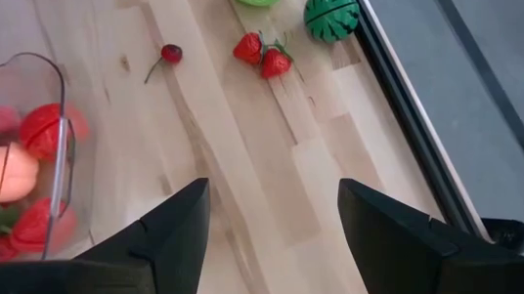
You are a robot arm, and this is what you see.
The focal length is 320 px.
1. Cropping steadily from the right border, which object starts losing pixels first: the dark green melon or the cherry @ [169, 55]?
the dark green melon
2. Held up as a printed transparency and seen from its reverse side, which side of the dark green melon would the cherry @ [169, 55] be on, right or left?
right
